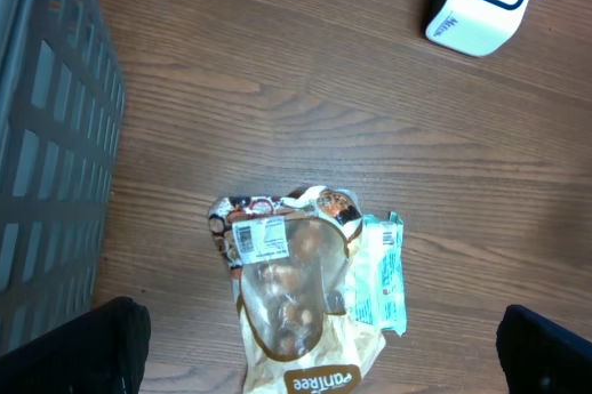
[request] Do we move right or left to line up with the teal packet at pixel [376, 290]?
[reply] right
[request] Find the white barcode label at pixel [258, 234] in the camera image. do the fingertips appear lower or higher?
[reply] lower
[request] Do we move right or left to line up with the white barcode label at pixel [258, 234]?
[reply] left
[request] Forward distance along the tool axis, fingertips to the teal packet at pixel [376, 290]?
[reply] around 21.9 centimetres
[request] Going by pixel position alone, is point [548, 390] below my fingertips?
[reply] yes
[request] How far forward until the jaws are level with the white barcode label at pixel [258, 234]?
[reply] around 21.7 centimetres
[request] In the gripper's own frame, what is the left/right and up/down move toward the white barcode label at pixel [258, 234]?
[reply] left: 5.7 centimetres, down: 11.5 centimetres
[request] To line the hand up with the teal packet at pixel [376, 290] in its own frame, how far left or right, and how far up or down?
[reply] right: 5.6 centimetres, down: 18.3 centimetres
